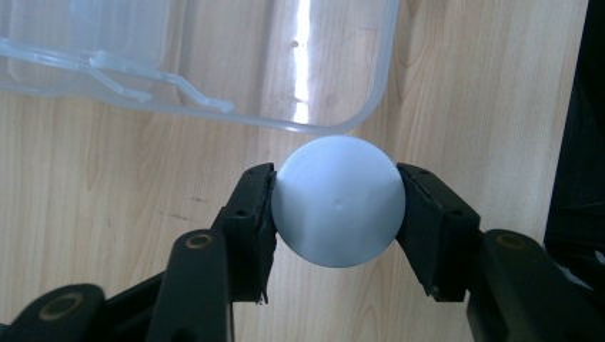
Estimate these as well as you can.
Input: How big is the depth gap between point <460, 42> and the small white plastic ball near <338, 201>?
Output: 161 millimeters.
Input: How big is the depth gap between point <230, 22> and point <465, 245>?
Output: 203 millimeters.
Input: Hey, which is nearer the camera, point <471, 193> or point <137, 237>?
Output: Point <471, 193>.
Input: Looking at this photo, what's the depth of point <216, 44>?
Output: 280 millimeters.
